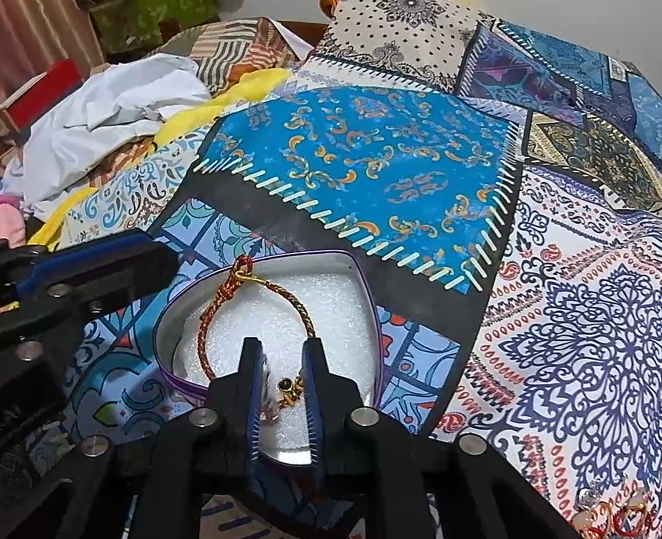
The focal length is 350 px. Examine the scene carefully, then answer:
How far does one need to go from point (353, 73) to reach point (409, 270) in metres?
0.371

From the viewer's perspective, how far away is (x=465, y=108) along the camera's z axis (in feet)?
1.088

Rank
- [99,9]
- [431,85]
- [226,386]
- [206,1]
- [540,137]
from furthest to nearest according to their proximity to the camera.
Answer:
[206,1]
[99,9]
[431,85]
[540,137]
[226,386]

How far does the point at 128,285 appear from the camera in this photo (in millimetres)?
99

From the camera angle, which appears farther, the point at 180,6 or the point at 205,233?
the point at 180,6

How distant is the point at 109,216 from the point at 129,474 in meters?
0.256

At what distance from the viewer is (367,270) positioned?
199 mm

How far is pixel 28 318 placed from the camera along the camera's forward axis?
0.065 m

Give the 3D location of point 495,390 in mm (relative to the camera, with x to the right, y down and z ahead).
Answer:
(76, 54, 140)

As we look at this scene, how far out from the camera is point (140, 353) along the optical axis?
0.539 ft

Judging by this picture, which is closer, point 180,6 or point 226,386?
point 226,386

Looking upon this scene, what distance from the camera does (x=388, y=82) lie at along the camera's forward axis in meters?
0.429

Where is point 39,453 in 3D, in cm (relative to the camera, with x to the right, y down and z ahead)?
(-15.5, 10.5, 12.3)

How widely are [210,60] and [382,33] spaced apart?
1.791 feet

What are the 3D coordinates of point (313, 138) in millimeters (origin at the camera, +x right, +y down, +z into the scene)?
(-11, -93, 237)

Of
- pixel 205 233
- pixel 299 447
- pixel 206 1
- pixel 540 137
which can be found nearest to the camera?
pixel 299 447

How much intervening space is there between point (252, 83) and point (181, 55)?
56.2 cm

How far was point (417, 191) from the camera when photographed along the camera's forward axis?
0.741 ft

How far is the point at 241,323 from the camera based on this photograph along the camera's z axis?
15.3 cm

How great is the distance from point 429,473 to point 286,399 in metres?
0.075

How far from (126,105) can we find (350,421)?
68.5 centimetres

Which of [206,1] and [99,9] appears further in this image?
[206,1]

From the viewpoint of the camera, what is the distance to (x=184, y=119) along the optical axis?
0.357 m
